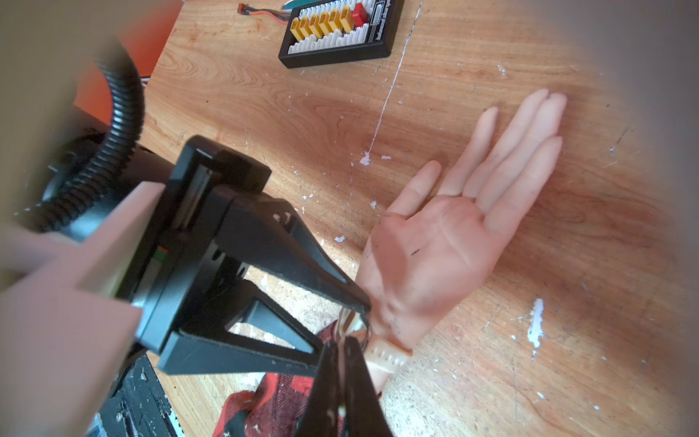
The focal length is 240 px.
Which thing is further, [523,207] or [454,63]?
[454,63]

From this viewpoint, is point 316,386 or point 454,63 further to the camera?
point 454,63

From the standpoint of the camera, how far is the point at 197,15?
0.48 meters

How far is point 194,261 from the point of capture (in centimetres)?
10.4

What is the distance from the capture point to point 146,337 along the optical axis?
0.10m

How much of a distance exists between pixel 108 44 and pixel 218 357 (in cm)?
11.9

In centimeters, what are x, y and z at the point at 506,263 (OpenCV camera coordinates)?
(11.6, 3.3, 17.2)

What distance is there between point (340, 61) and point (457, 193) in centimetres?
19.6

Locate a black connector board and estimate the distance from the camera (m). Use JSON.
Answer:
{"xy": [337, 34], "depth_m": 0.271}

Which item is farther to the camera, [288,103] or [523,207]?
[288,103]

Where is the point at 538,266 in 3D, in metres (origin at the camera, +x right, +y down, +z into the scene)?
(0.132, 0.034, 0.163)

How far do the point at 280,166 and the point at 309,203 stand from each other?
0.07m

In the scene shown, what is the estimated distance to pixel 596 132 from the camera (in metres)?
0.16

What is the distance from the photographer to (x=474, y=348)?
0.17 metres

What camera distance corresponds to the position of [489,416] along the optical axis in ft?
0.52

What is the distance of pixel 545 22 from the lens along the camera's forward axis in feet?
0.63

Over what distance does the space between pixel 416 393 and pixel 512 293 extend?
9.7 centimetres

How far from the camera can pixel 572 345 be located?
5.84 inches
